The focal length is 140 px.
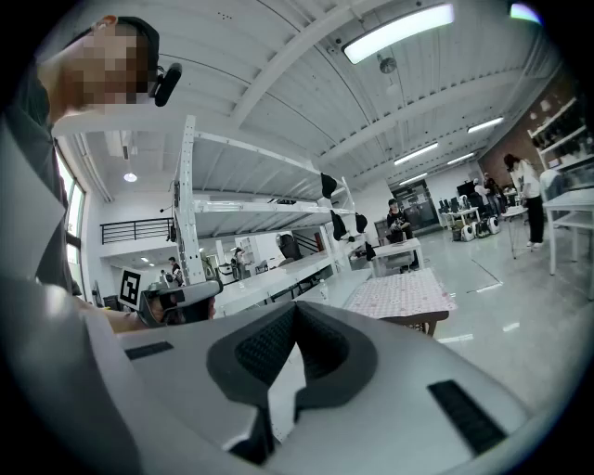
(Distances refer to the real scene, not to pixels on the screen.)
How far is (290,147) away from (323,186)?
4.361ft

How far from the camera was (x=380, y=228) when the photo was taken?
183.55 inches

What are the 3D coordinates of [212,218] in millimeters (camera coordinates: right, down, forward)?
(-419, -74, 622)

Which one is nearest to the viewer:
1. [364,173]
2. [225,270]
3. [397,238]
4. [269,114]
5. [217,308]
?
[217,308]

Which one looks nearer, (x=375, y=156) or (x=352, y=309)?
(x=352, y=309)

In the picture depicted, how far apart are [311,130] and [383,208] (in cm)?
395.0

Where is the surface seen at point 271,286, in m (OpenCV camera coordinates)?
(-0.123, 0.247, 0.628)

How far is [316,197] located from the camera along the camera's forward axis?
6.876 ft

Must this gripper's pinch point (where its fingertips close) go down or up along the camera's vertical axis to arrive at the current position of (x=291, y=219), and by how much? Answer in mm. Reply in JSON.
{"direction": "up", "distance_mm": 185}

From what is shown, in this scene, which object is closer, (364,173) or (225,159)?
(225,159)

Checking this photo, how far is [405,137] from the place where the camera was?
2303mm

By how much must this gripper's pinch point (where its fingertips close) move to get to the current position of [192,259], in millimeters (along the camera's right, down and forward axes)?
(-364, 38, 317)

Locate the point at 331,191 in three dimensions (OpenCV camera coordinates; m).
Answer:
(0.336, -0.416, 1.333)

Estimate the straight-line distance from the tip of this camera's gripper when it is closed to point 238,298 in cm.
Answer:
51.6

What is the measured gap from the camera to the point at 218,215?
2.016 ft

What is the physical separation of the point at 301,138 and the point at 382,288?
2.40m

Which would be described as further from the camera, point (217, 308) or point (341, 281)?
point (341, 281)

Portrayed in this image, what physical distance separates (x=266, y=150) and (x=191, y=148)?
510 millimetres

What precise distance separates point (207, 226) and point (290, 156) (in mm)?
1858

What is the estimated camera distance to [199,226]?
0.70 metres

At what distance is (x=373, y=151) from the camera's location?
9.304 ft

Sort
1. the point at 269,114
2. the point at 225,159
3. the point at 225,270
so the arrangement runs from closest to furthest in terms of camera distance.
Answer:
the point at 225,159 → the point at 269,114 → the point at 225,270

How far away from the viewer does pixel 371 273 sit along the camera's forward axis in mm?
1724

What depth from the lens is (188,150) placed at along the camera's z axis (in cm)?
48.6

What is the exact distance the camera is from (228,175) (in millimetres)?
985

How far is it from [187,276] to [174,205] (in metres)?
0.51

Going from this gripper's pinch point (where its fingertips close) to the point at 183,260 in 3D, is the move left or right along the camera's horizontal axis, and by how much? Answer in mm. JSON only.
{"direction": "left", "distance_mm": 766}
